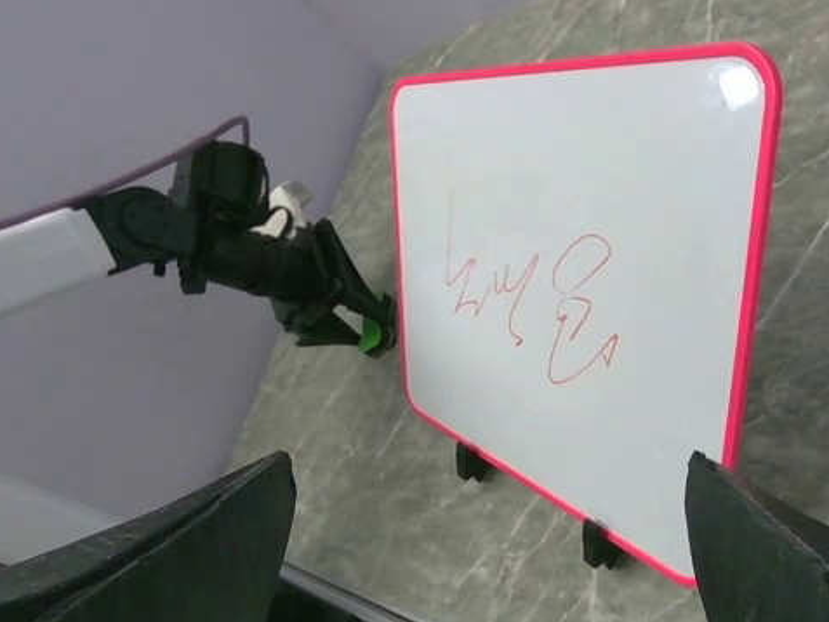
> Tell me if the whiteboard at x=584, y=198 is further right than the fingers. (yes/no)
Yes
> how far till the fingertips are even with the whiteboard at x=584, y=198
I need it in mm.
248mm
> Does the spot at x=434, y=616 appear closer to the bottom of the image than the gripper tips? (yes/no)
Yes
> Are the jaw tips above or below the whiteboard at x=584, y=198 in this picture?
Below
